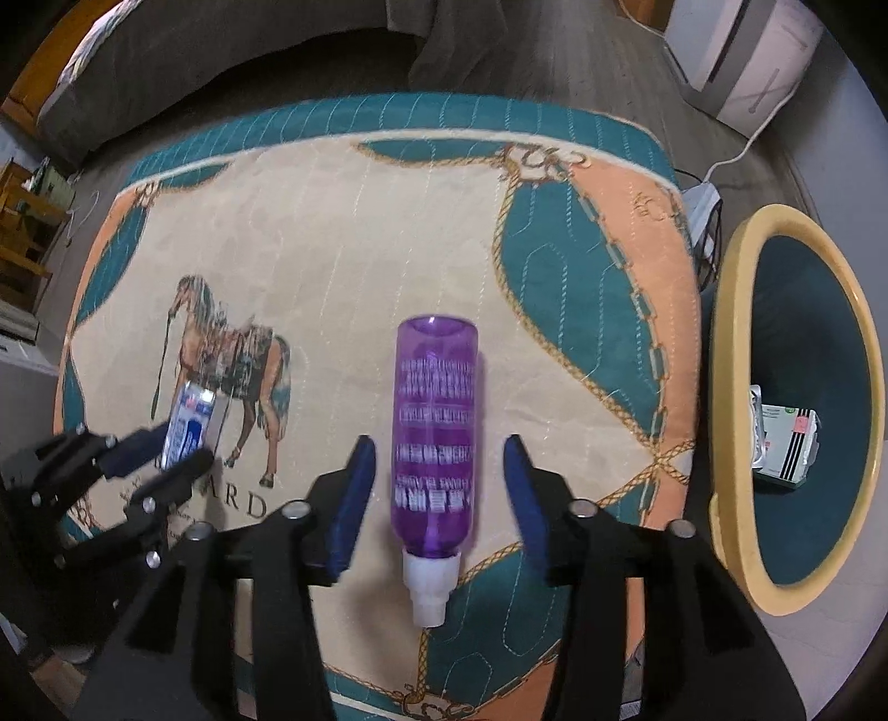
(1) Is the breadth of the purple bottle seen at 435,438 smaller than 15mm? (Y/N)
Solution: N.
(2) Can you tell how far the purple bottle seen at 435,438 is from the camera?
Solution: That's 113mm.
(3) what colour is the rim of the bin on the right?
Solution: the rim is yellow.
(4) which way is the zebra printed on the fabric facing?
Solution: it's a horse, not a zebra
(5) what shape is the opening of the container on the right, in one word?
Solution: oval
